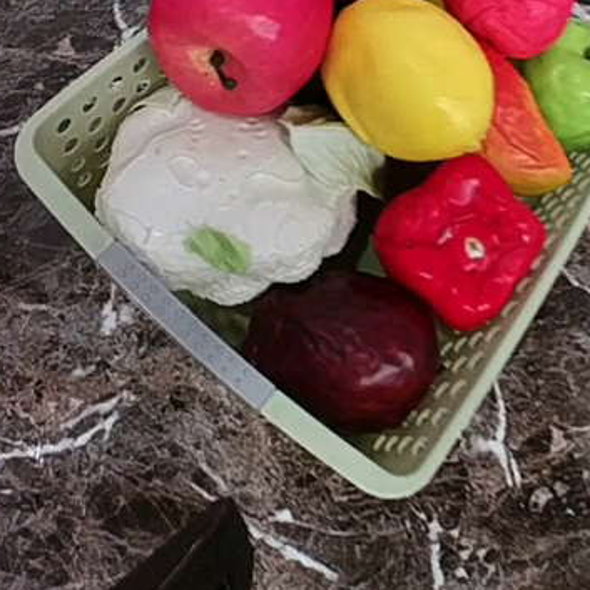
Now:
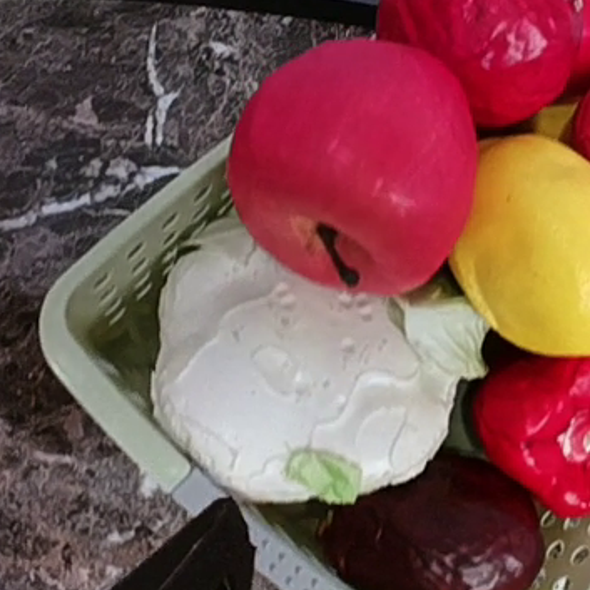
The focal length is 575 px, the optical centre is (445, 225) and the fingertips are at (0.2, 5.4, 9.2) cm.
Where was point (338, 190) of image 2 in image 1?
[208, 11]
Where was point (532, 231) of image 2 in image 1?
[374, 46]
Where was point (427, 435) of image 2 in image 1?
[310, 228]
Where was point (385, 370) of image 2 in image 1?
[272, 173]
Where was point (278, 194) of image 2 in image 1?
[173, 27]
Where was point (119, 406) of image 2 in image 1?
[71, 209]
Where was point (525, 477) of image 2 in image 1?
[413, 280]
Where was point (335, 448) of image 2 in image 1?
[227, 228]
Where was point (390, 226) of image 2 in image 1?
[247, 35]
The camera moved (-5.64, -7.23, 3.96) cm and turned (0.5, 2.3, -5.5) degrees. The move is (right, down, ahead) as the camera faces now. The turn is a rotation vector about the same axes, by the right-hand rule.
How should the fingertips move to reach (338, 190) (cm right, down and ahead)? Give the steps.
In image 1: (208, 11)
Lens distortion: too large to triangulate
Estimated depth ~ 13.9 cm
Right of the camera = (x - centre x) * depth / focal length = (338 - 445) * 13.9 / 575 = -2.6 cm
Down from the camera = (y - centre y) * depth / focal length = (190 - 225) * 13.9 / 575 = -0.8 cm
Offset = (right, down, depth) - fingertips = (-2.6, -0.8, 13.9) - (0.2, 5.4, 9.2) = (-2.8, -6.2, 4.7) cm
Would closing now pinch that exact spot? no
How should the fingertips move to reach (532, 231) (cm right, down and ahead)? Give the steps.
In image 1: (374, 46)
Lens distortion: small
Corrected for the turn = (374, 46) rotated by (-0.5, -2.3, 5.5) degrees = (368, 43)
Disparity in y = 43 - 231 = -188 px
Pixels from centre = 43 - 225 = -182 px
Depth = (focal length * move down - pixels from centre * move ahead) / disparity = (575 * (-7.23) - (-182) * 3.96) / (-188) = (-4157.25 - (-720.72)) / (-188) = -3436.53 / (-188) = 18.3 cm
Right of the camera = (x - centre x) * depth / focal length = (532 - 445) * 18.3 / 575 = 2.8 cm
Down from the camera = (y - centre y) * depth / focal length = (231 - 225) * 18.3 / 575 = 0.2 cm
Offset = (right, down, depth) - fingertips = (2.8, 0.2, 18.3) - (0.2, 5.4, 9.2) = (2.6, -5.2, 9.1) cm
Would closing now pinch that exact spot? no
